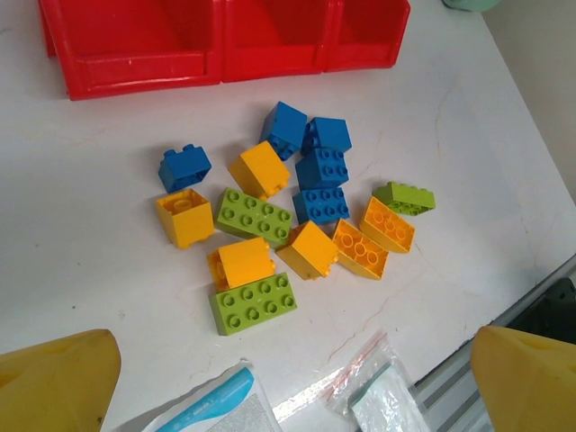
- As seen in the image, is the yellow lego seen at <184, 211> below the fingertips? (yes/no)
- No.
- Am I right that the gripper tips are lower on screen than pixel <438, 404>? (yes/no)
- No.
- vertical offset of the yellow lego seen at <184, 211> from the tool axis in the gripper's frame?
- Move 3.7 centimeters down.
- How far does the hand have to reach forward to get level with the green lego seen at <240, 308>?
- 14.1 centimeters or so.
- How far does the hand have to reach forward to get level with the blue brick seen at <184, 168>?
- 18.5 centimeters or so.
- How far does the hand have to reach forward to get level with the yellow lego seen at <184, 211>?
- 16.3 centimeters or so.
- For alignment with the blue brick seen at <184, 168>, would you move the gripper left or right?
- Left, no doubt.
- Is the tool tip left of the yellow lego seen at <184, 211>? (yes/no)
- No
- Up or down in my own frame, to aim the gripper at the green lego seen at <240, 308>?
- Go down.
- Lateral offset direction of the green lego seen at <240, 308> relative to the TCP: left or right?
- Left, no doubt.
